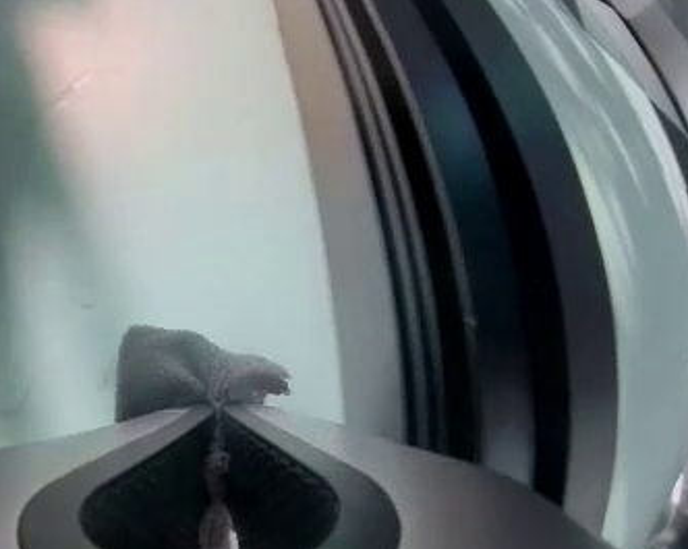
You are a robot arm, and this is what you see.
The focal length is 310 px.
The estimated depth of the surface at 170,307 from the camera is 13.9 cm.
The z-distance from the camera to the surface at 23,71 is 10.8 cm.
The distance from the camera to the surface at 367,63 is 13.6 cm.
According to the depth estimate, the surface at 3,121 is 10.0 cm from the camera.
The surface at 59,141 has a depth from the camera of 11.9 cm.
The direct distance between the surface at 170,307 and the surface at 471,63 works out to 19.0 cm.
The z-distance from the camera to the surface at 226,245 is 15.8 cm.
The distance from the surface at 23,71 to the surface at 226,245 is 19.1 cm.
